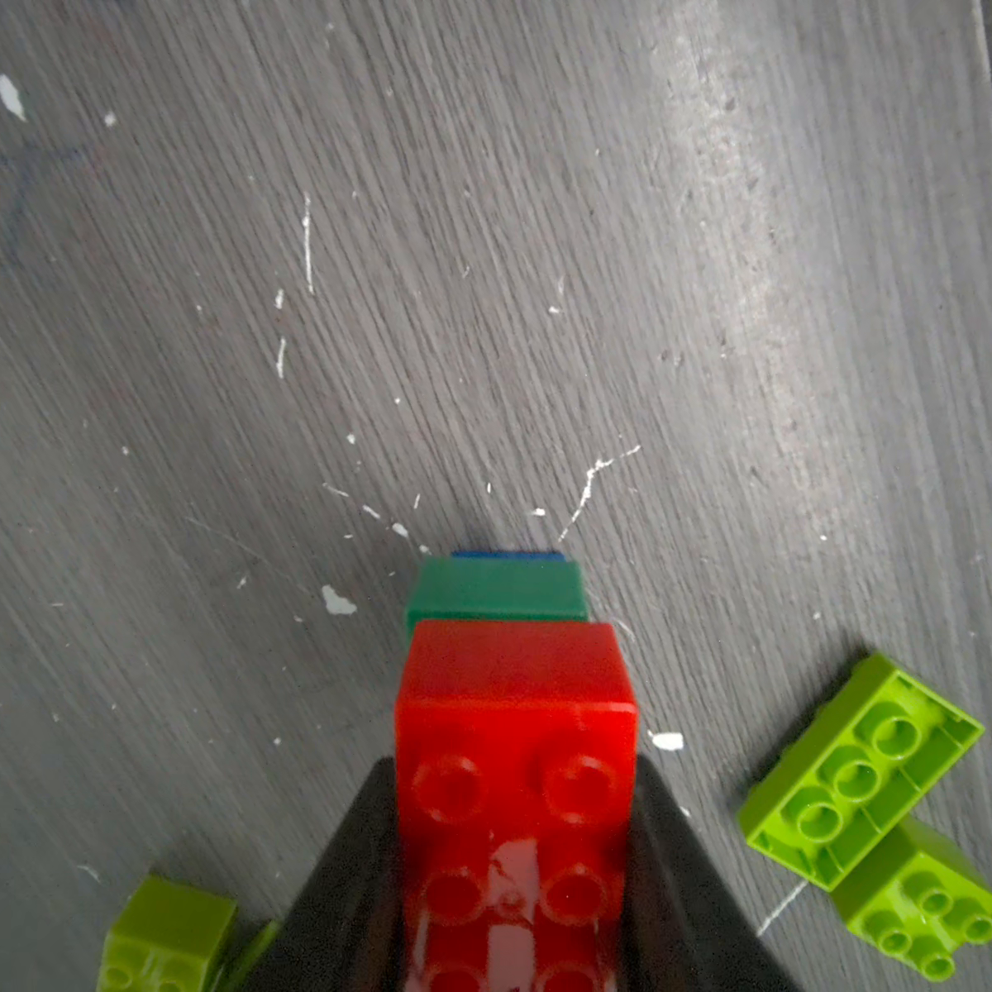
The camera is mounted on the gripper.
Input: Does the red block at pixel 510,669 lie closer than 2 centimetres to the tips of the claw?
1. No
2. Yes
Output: 1
